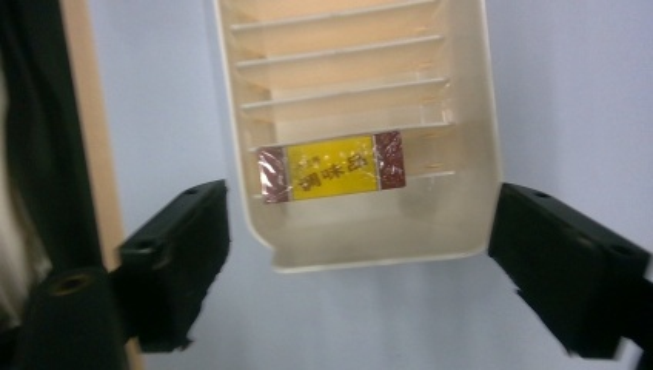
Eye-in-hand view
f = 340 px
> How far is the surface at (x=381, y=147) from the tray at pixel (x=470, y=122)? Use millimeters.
~77 mm
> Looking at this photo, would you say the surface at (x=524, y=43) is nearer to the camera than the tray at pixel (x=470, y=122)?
no
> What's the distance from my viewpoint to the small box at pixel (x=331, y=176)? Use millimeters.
~135 mm
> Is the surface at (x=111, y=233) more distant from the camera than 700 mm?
no
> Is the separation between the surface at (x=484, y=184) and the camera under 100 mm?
no
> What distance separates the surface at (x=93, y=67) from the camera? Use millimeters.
~265 mm
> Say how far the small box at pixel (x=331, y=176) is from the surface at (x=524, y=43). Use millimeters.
~212 mm
